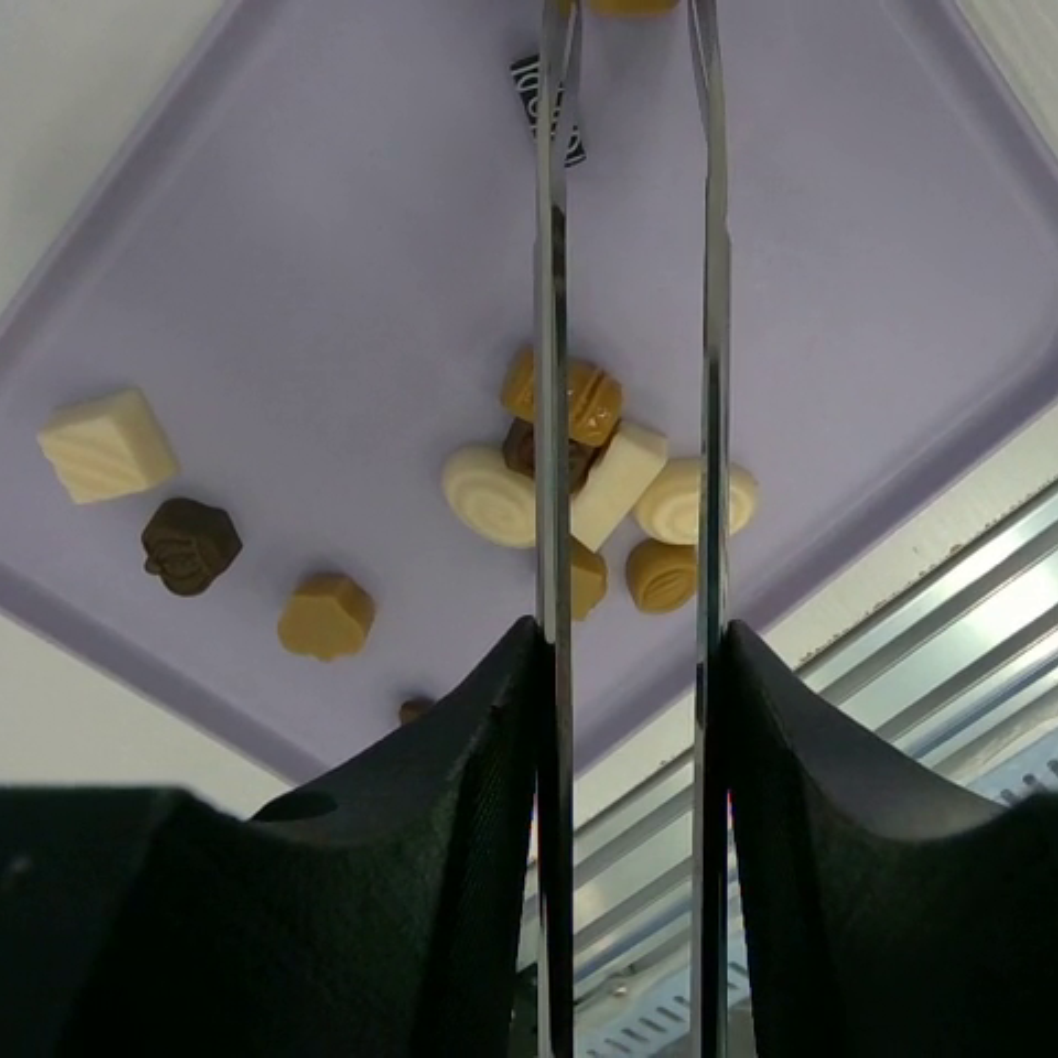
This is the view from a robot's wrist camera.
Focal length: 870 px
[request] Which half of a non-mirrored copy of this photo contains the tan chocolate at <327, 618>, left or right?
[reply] Left
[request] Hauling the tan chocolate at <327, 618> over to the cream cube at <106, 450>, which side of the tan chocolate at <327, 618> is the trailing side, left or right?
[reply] Right
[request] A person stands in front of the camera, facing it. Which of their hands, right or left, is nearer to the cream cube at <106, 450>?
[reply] Right
